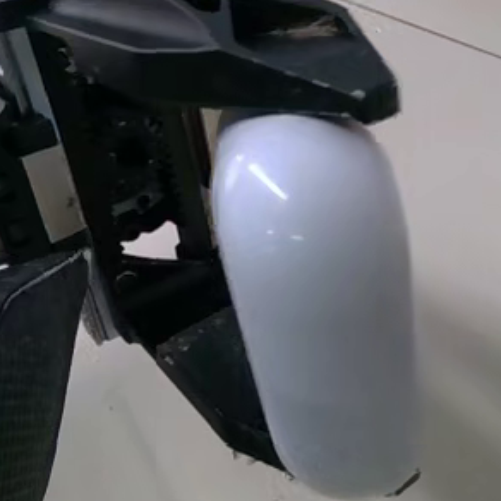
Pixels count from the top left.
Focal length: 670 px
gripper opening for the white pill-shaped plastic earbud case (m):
0.02
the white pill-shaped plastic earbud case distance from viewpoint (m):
0.07
